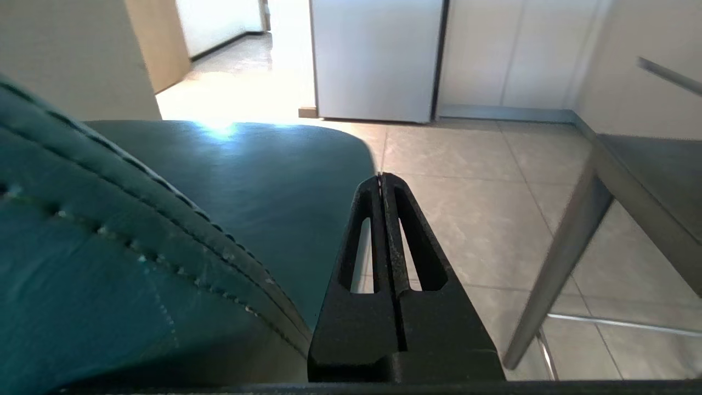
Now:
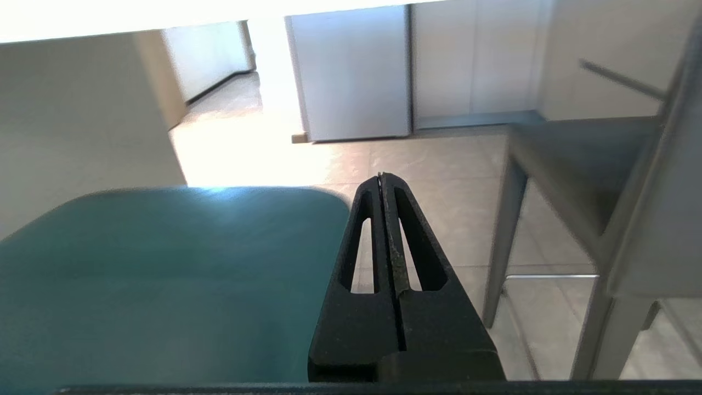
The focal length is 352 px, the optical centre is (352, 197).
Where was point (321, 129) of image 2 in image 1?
[332, 105]
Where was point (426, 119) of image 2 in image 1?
[450, 107]
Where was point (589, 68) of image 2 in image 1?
[650, 69]
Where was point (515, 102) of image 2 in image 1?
[550, 100]
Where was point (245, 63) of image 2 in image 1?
[259, 23]
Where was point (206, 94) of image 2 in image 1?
[213, 51]
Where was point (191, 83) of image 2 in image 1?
[198, 38]
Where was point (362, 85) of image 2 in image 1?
[385, 61]
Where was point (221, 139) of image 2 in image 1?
[223, 103]
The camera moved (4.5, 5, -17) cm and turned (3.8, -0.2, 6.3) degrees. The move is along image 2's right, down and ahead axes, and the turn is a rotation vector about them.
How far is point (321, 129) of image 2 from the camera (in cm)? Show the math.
Match in image 1: (332, 105)
Lens distortion: small
Corrected for the turn = (332, 105) rotated by (-3.8, 0.2, -6.3) degrees = (325, 132)
Shift in x = 325 − 321 = 4 px, too small to triangulate
Estimated depth ≈ 215.2 cm
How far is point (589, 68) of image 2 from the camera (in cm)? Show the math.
Match in image 1: (650, 69)
Lens distortion: small
Corrected for the turn = (650, 69) rotated by (-3.8, 0.2, -6.3) degrees = (631, 64)
Shift in x = 631 − 589 = 42 px
Pixels from centre = 631 − 352 = 279 px
Depth = (focal length × move right − pixels from centre × move ahead) ÷ shift = (352 × 4.5 − 279 × (-17)) ÷ 42 = (1584 − (-4743)) ÷ 42 = 6327 ÷ 42 = 150.6 cm
